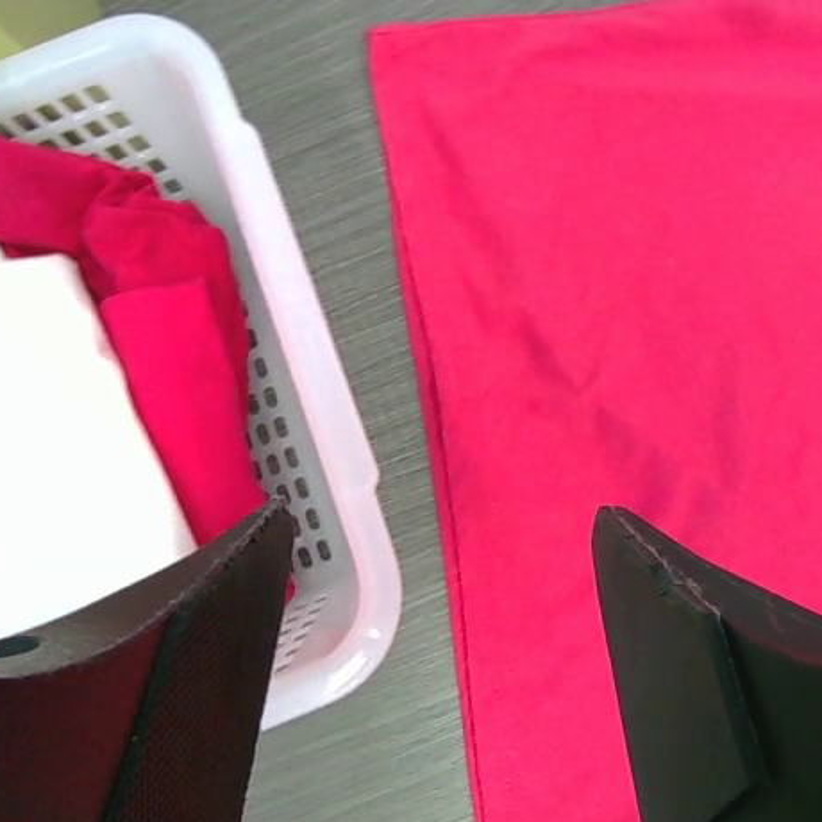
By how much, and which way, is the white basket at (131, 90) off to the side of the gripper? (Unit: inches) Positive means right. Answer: -5.0
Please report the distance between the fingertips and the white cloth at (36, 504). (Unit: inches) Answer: 8.3
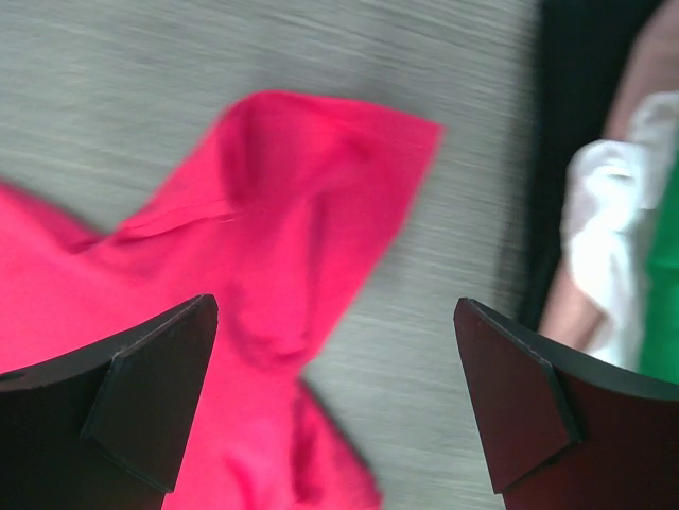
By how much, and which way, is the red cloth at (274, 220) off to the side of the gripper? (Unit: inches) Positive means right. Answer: -1.3
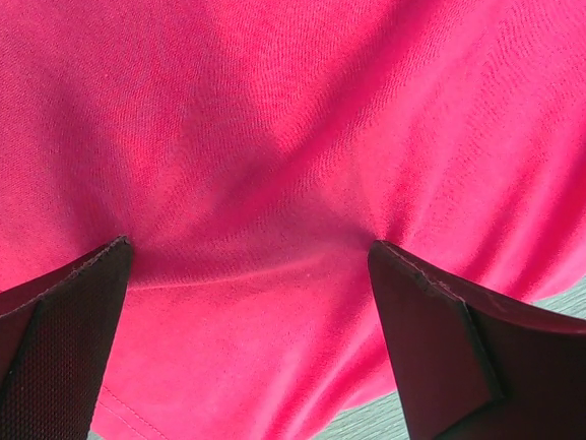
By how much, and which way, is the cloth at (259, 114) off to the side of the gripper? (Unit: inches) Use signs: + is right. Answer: +0.1
